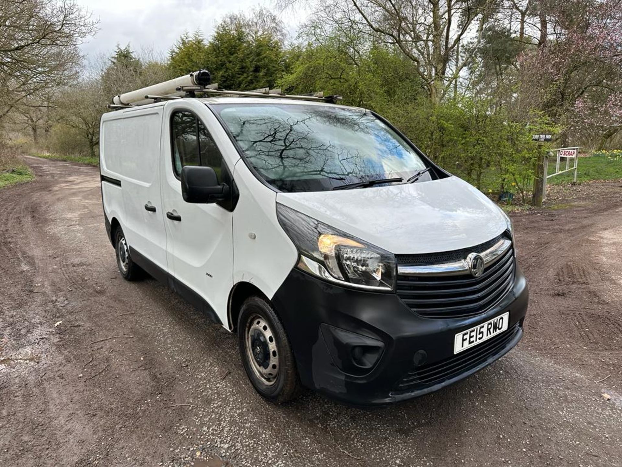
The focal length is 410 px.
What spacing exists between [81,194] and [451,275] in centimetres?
1409

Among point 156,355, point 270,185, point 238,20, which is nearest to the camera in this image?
point 270,185

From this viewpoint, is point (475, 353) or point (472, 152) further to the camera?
point (472, 152)

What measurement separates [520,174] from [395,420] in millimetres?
7762

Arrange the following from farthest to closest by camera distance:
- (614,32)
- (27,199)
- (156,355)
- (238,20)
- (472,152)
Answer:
1. (238,20)
2. (614,32)
3. (27,199)
4. (472,152)
5. (156,355)

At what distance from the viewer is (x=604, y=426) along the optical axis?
2479mm

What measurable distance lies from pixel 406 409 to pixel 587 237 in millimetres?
5749

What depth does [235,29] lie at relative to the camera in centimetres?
1988

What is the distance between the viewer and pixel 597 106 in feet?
51.5

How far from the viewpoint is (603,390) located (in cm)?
282

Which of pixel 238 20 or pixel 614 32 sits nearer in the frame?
pixel 614 32

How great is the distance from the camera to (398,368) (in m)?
2.11

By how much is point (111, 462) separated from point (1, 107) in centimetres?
2202

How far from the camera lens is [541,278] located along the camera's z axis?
497 centimetres

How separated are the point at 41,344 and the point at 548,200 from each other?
10970 millimetres

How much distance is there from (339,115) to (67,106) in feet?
95.4

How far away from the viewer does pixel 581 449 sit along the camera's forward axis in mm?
2305

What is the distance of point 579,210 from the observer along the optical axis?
9.10 meters

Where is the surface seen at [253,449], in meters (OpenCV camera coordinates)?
(-0.33, 1.23, 2.35)

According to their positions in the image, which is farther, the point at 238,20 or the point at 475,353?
the point at 238,20

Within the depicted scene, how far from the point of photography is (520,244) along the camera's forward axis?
639 centimetres

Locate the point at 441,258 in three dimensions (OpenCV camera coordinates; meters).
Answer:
(0.69, 0.13, 2.20)

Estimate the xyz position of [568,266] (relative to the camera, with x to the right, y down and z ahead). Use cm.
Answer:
(332, 43, 536)
